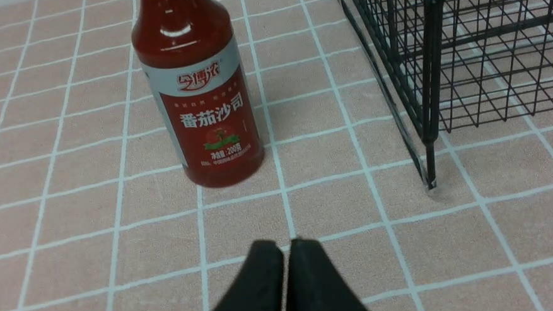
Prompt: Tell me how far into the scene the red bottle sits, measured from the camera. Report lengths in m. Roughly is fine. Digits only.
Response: 0.27

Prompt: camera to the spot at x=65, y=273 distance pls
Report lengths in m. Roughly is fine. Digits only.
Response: 0.31

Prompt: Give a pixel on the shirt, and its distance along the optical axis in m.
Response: Not in view

